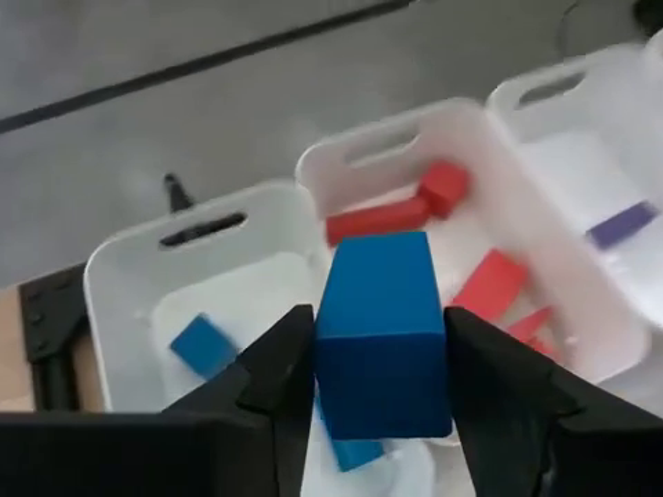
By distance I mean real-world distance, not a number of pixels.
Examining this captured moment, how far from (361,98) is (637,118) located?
1.268 meters

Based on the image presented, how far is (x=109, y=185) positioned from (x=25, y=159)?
1.087ft

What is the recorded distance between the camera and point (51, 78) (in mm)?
1619

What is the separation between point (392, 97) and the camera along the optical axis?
5.038ft

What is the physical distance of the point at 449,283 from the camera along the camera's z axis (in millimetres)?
331

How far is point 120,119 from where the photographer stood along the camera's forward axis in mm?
1525

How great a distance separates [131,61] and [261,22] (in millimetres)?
512

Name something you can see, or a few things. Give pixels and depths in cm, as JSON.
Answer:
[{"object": "purple block", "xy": [620, 222], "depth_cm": 32.7}, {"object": "blue block", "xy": [383, 338], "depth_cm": 9.7}]

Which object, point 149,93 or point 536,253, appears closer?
point 536,253

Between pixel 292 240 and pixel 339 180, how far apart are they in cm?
5.6

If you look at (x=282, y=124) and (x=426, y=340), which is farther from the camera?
(x=282, y=124)

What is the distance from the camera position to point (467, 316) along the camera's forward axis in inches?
3.86

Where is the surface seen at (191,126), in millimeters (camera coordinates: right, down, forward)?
(-474, -412, 1502)

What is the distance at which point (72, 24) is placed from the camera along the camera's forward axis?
1747mm

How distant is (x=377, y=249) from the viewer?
0.137 metres

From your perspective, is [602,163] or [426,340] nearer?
[426,340]

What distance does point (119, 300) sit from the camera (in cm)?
27.7

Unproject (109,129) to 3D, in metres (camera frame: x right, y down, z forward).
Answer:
(-0.757, -0.407, 1.507)
